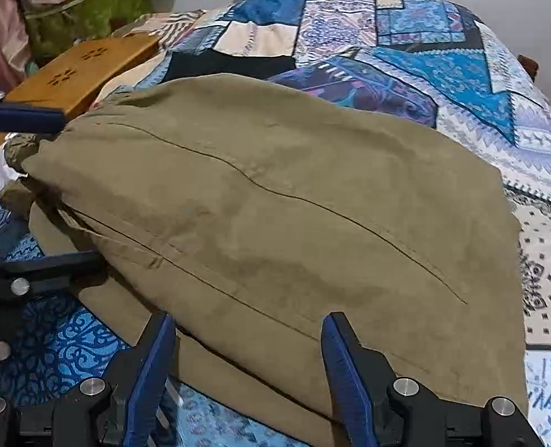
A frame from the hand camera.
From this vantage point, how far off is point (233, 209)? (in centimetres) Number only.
15.1
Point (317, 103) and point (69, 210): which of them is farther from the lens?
point (317, 103)
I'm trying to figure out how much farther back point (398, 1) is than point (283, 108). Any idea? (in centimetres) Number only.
43.7
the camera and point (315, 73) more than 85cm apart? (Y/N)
N.
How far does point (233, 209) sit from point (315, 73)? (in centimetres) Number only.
28.4
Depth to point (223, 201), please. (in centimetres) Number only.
15.3
